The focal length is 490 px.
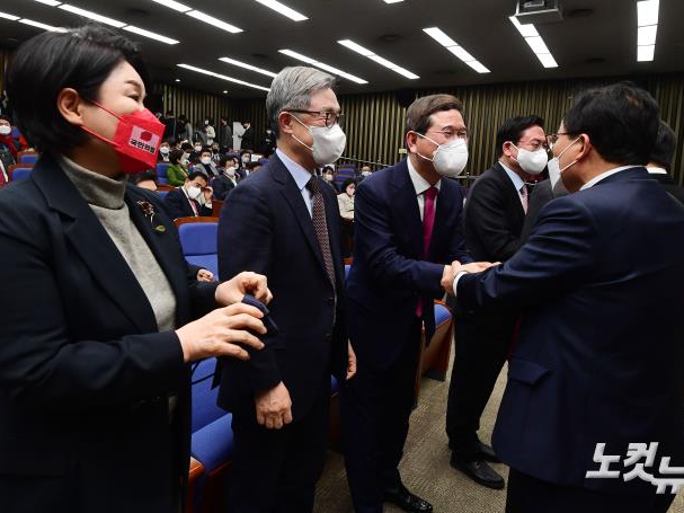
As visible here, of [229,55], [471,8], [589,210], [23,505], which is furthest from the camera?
[229,55]

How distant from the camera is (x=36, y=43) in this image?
80 cm

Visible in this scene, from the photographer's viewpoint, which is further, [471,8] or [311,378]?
[471,8]

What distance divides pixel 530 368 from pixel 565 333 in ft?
0.38

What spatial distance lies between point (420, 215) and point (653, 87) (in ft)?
37.7

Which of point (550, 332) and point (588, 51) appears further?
point (588, 51)

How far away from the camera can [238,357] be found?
79 centimetres

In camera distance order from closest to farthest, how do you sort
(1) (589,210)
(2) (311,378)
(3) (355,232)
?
(1) (589,210) < (2) (311,378) < (3) (355,232)

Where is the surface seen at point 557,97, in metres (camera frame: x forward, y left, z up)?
(11.59, -5.07, 3.74)

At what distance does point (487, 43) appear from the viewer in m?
8.82

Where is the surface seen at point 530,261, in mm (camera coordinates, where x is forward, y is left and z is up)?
(1187, -454, -11)

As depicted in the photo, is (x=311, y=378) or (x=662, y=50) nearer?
(x=311, y=378)

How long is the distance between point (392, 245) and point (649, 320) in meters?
0.83

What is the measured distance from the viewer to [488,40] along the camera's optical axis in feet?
28.2

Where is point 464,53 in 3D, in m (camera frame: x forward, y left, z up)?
(9.58, -2.39, 3.94)

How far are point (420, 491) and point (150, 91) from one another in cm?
189

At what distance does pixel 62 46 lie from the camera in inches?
31.7

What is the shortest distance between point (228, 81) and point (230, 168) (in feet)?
22.7

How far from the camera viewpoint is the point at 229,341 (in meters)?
0.78

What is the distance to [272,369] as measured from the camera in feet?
3.94

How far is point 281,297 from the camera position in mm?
1330

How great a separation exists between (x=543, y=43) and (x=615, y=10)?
1786 millimetres

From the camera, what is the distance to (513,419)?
1.21 meters
